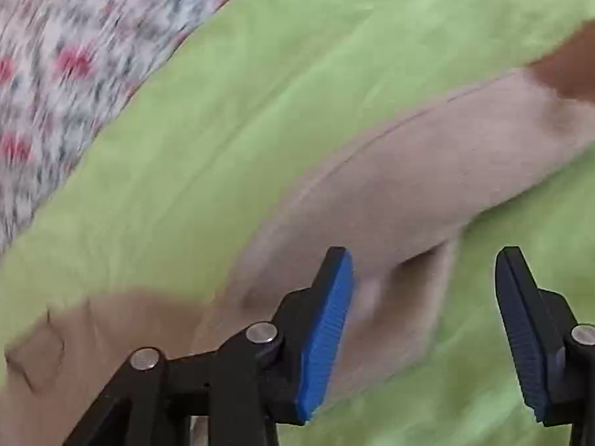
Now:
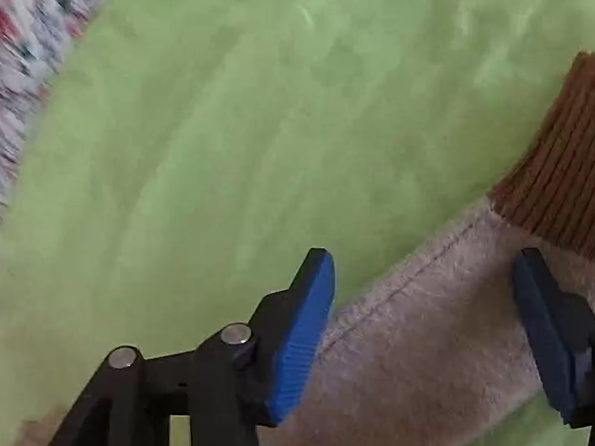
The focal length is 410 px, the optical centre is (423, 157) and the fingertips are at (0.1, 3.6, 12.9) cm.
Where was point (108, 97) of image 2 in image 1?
[246, 45]
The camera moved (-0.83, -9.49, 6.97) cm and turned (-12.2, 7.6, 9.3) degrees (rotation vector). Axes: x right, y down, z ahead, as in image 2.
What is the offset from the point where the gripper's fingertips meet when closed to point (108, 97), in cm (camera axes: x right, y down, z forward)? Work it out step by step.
Match in image 1: (246, 45)
Lens distortion: large, but it mostly cancels out here
Without the rotation = (246, 45) rotated by (12.2, -7.6, -9.3) degrees = (132, -28)
Shift in y = -28 - 97 = -125 px
Pixels from centre = -28 - 157 = -185 px
Depth = (focal length × move down - pixels from centre × move ahead) / shift = (410 × (-9.49) - (-185) × 6.97) / (-125) = (-3890.9 - (-1289.45)) / (-125) = -2601.45 / (-125) = 20.8 cm
Right of the camera ≈ -20.7 cm
Down from the camera ≈ -3.9 cm
From the fingertips = (right, down, depth) - fingertips = (-20.7, -3.9, 20.8) - (0.1, 3.6, 12.9) = (-20.8, -7.5, 7.9) cm
Would closing now pinch that exact spot? no
